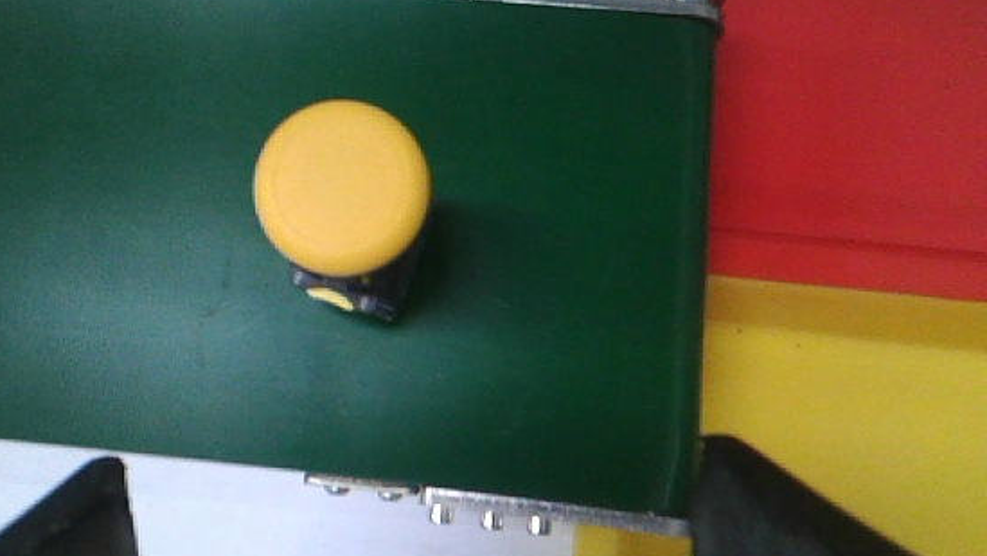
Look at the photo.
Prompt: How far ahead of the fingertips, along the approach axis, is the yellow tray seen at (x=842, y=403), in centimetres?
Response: 18.4 centimetres.

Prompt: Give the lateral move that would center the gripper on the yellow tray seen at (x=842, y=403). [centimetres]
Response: 15.0 centimetres to the right.

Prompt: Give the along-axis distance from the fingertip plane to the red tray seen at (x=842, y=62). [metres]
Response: 0.254 metres.

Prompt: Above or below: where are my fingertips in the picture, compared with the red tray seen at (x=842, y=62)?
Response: Below.

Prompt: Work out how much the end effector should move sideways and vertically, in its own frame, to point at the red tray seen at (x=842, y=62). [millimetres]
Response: 163 millimetres to the right, then 27 millimetres up.

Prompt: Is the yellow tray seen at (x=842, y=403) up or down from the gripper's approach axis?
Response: Down.

